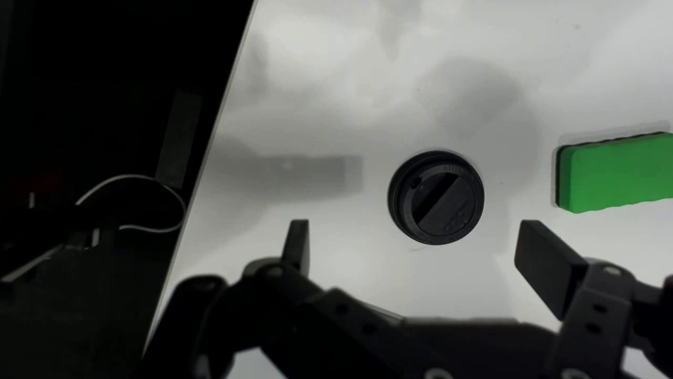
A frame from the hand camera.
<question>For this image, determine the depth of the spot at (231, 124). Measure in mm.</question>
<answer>Estimated at 289 millimeters.</answer>
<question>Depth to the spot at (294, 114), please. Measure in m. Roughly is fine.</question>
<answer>Estimated at 0.29 meters.</answer>
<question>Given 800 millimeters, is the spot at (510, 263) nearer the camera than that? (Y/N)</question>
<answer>Y</answer>
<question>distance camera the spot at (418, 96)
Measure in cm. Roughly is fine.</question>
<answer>The depth is 30 centimeters.</answer>
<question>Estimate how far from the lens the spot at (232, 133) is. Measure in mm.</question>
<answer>Approximately 291 millimeters.</answer>
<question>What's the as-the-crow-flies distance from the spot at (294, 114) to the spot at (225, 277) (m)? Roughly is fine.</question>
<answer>0.15 meters</answer>
